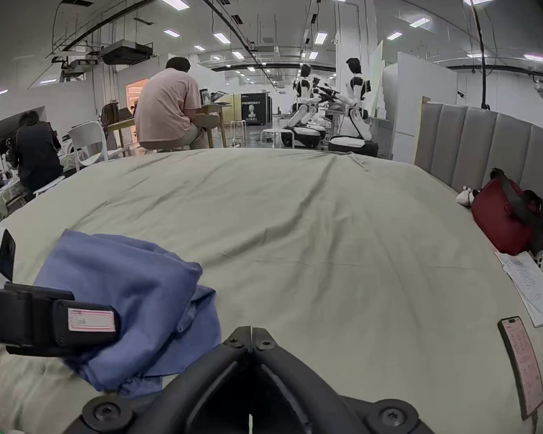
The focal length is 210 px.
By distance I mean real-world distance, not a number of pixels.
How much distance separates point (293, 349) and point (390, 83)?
12.079 ft

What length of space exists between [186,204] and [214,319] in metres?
0.286

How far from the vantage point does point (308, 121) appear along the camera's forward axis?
12.289 ft

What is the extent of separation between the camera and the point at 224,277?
232 millimetres

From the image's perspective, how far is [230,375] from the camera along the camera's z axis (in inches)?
2.50

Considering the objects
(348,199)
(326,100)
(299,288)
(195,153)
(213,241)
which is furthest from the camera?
(326,100)

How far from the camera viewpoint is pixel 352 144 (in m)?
2.594

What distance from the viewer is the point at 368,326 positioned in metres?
0.176

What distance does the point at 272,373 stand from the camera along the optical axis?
2.47 inches

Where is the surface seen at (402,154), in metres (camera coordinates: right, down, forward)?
(1.913, -0.949, 2.582)

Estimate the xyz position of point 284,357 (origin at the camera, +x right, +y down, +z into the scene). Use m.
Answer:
(0.006, 0.056, 0.070)

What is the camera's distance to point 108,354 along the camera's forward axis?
0.100 meters

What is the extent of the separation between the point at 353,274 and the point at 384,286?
44 mm

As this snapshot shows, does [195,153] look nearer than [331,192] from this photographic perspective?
No

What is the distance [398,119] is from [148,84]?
2949 millimetres

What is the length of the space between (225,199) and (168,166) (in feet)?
1.356

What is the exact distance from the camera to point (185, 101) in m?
1.316

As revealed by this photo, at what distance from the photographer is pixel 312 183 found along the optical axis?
0.525 meters

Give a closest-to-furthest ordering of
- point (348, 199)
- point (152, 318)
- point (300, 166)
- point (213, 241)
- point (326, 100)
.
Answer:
point (152, 318)
point (213, 241)
point (348, 199)
point (300, 166)
point (326, 100)

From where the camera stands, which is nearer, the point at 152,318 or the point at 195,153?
the point at 152,318

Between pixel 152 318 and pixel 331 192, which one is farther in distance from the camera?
pixel 331 192

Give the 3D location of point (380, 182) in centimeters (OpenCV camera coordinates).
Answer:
(33.8, -11.4, 58.3)

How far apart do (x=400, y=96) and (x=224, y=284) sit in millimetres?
3232
